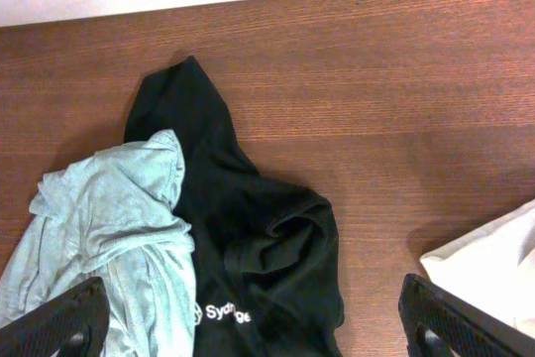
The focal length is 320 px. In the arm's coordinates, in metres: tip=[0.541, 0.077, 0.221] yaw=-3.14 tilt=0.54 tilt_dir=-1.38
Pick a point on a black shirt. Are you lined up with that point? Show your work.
Black shirt: pixel (235, 218)
Going straight down, the gripper lands at: (279, 234)
Gap right in the picture ≈ -0.043 m
Gap up in the picture ≈ 0.012 m
Picture right, in the arm's axes = (cos(yaw), sin(yaw)) = (cos(-3.14), sin(-3.14)) = (-1.000, -0.002)
Picture up, in the arm's axes = (-sin(yaw), cos(yaw)) = (0.002, -1.000)
Move = gap right * picture right + gap up * picture up = -0.043 * (-1.000, -0.002) + 0.012 * (0.002, -1.000) = (0.043, -0.012) m
Target = tip + move = (0.541, 0.077) + (0.043, -0.012) = (0.584, 0.065) m
Distance to move = sqrt(0.043^2 + (-0.012)^2) = 0.045 m
Lined up (within 0.02 m)? 0.045 >= 0.02, so no
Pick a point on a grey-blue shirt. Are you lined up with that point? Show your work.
Grey-blue shirt: pixel (108, 238)
Going straight down, the gripper lands at: (279, 234)
Gap right in the picture ≈ -0.157 m
Gap up in the picture ≈ -0.008 m
Picture right, in the arm's axes = (cos(yaw), sin(yaw)) = (cos(-3.14), sin(-3.14)) = (-1.000, -0.002)
Picture up, in the arm's axes = (-sin(yaw), cos(yaw)) = (0.002, -1.000)
Move = gap right * picture right + gap up * picture up = -0.157 * (-1.000, -0.002) + (-0.008) * (0.002, -1.000) = (0.157, 0.008) m
Target = tip + move = (0.541, 0.077) + (0.157, 0.008) = (0.698, 0.085) m
Distance to move = sqrt(0.157^2 + 0.008^2) = 0.157 m
Lined up (within 0.02 m)? 0.157 >= 0.02, so no
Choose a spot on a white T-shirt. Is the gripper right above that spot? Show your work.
White T-shirt: pixel (523, 259)
Going straight down, the gripper lands at: (279, 234)
Gap right in the picture ≈ 0.220 m
Gap up in the picture ≈ -0.021 m
Picture right, in the arm's axes = (cos(yaw), sin(yaw)) = (cos(-3.14), sin(-3.14)) = (-1.000, -0.002)
Picture up, in the arm's axes = (-sin(yaw), cos(yaw)) = (0.002, -1.000)
Move = gap right * picture right + gap up * picture up = 0.220 * (-1.000, -0.002) + (-0.021) * (0.002, -1.000) = (-0.220, 0.021) m
Target = tip + move = (0.541, 0.077) + (-0.220, 0.021) = (0.321, 0.098) m
Distance to move = sqrt((-0.220)^2 + 0.021^2) = 0.221 m
Lined up (within 0.02 m)? 0.221 >= 0.02, so no
